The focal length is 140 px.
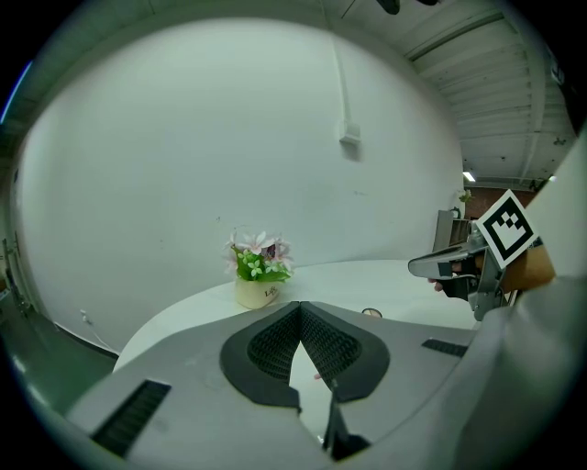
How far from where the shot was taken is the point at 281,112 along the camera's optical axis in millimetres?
419

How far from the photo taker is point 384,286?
1.304 ft

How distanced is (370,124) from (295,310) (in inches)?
32.48

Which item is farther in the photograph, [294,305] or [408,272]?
[408,272]

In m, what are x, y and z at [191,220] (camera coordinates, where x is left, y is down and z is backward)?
(0.364, -0.051, -0.419)

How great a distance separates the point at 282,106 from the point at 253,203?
39.7 centimetres

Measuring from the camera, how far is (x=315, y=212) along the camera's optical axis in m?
0.54

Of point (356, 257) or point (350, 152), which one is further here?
point (356, 257)

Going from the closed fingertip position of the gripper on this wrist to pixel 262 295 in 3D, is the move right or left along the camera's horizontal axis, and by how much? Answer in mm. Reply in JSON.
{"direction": "left", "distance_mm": 88}

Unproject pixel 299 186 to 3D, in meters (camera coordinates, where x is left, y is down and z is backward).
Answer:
(-0.016, -0.181, -0.501)

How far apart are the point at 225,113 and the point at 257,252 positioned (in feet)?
1.68

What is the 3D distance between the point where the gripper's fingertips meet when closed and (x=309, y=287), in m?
0.33

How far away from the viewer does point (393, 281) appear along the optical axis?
0.42 meters

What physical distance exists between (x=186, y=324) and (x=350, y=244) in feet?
2.14

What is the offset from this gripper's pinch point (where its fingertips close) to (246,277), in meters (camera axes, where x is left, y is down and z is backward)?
(0.123, 0.047, -0.198)

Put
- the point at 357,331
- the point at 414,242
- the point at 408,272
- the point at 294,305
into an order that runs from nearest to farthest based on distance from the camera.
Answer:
the point at 357,331 → the point at 294,305 → the point at 408,272 → the point at 414,242

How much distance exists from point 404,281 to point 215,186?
74.7cm

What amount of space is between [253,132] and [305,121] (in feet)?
0.68

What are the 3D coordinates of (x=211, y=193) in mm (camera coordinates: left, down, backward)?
(286, -144, -422)

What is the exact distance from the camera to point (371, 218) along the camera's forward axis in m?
0.62

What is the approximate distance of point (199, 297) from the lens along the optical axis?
0.34 metres

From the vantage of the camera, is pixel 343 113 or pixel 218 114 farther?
pixel 343 113

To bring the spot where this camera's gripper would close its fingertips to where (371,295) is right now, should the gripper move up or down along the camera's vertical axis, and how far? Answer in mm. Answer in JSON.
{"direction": "down", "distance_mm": 126}

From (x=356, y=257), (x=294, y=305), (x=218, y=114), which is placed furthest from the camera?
(x=356, y=257)

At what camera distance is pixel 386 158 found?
586mm

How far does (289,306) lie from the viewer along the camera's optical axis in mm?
98

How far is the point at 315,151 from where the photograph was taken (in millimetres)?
488
